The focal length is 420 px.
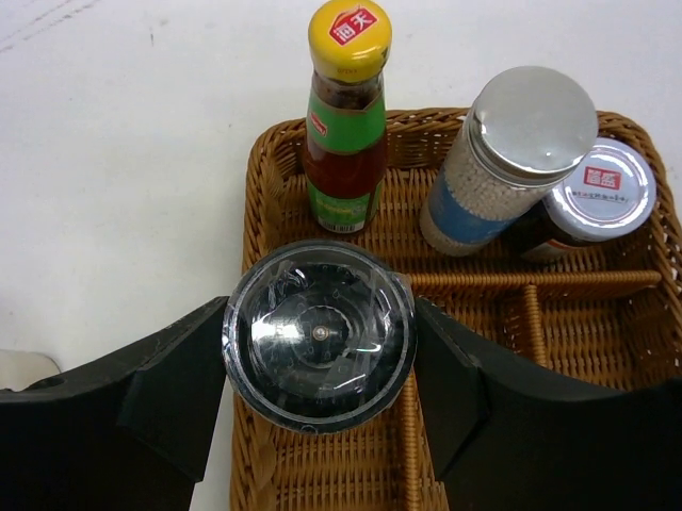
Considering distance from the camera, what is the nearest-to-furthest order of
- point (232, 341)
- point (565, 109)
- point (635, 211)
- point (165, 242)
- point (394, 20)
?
point (232, 341) < point (565, 109) < point (635, 211) < point (165, 242) < point (394, 20)

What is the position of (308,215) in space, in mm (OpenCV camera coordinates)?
(-21, -38, 343)

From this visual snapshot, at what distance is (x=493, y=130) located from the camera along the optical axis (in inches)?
7.50

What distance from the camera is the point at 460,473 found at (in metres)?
0.088

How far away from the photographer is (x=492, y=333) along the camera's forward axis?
31.0cm

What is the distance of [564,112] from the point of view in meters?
0.192

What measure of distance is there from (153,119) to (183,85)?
0.044 m

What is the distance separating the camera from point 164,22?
1.364ft

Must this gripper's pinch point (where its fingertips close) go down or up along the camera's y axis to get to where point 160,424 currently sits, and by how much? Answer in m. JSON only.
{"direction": "down", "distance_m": 0.018}

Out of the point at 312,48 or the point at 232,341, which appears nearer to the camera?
the point at 232,341

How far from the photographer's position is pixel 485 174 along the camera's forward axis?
0.205 meters

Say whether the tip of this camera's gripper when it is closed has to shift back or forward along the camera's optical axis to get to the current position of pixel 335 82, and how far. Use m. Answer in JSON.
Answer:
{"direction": "forward", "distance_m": 0.025}

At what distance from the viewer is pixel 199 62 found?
1.313 feet

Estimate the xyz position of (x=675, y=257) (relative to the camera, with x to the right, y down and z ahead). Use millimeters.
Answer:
(226, -3, 271)

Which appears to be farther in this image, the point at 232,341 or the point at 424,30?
the point at 424,30

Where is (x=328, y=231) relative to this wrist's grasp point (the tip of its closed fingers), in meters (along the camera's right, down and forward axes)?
(0.001, -0.041, 0.185)

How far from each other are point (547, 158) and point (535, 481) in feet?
0.538

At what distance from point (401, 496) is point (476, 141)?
0.689 feet

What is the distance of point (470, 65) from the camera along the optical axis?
39.1 cm

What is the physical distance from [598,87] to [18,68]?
21.93 inches

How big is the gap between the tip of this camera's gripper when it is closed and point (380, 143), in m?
0.111

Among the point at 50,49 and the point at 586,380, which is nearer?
the point at 586,380

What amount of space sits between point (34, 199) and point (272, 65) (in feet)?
0.811

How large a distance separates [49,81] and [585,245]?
48.5 cm

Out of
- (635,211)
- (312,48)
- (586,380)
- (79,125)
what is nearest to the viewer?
(312,48)

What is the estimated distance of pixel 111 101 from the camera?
0.390 m

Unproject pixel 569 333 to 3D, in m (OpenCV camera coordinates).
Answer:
(0.177, 0.054, 0.309)
